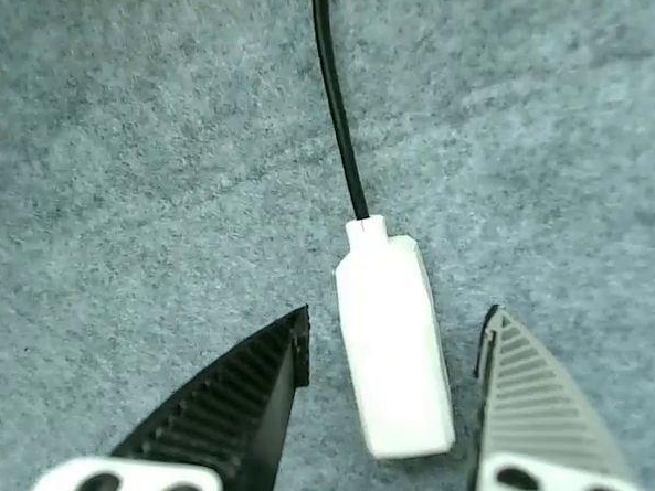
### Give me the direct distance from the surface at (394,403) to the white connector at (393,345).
14 millimeters.

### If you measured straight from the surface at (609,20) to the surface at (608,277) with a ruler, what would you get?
57 millimeters.

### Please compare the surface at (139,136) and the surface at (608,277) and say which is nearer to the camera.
The surface at (608,277).

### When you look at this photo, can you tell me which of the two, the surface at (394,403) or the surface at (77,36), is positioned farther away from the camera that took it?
The surface at (77,36).

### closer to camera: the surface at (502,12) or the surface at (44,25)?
The surface at (502,12).

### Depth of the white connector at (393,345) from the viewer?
121 millimeters.

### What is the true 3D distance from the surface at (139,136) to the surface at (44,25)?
43 millimeters.

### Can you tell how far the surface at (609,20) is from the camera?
104 millimeters.

